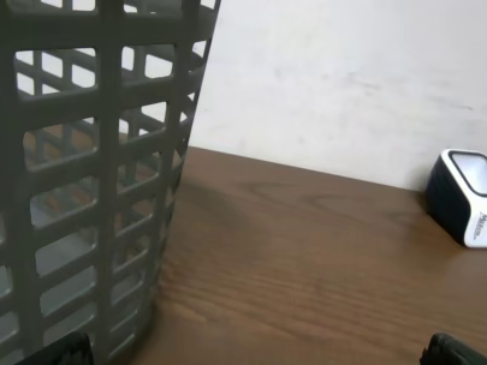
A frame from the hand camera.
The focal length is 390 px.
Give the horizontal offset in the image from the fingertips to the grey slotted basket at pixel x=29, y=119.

Left 0.063 m.

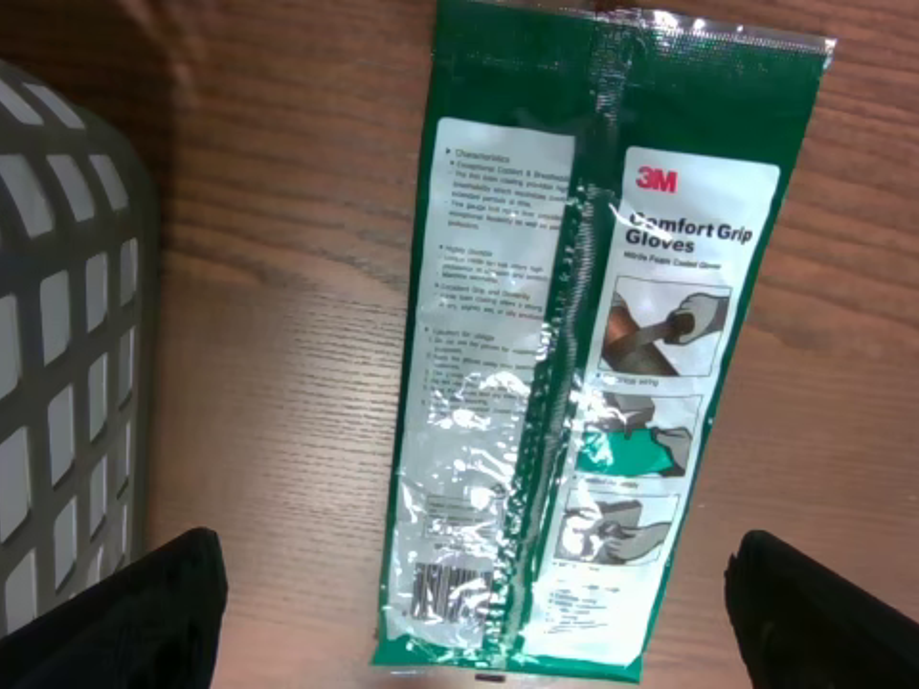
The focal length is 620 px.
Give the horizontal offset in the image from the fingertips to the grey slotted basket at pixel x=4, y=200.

Left 0.101 m.

